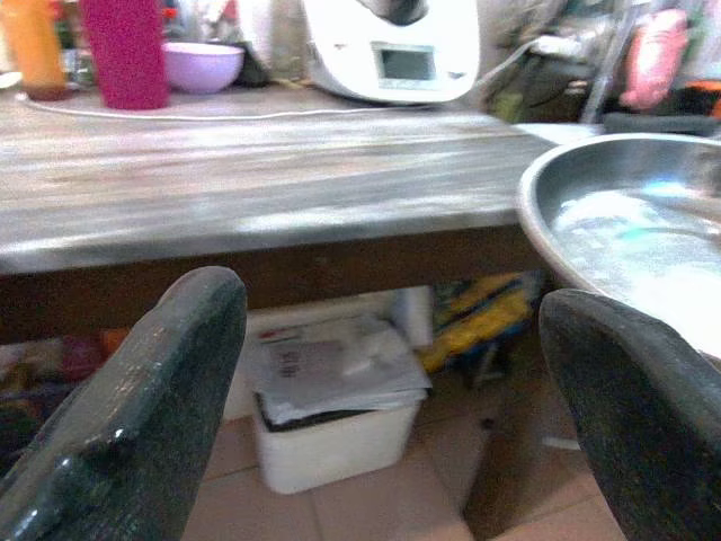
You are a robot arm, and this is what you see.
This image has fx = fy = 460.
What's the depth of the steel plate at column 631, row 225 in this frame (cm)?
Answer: 25.2 cm
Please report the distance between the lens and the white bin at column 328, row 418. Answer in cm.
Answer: 79.7 cm
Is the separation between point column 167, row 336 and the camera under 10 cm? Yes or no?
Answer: yes
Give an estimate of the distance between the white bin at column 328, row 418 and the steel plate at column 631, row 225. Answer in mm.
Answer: 651 mm
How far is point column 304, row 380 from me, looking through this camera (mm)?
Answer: 821 mm
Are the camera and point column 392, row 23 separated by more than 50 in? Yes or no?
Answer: no
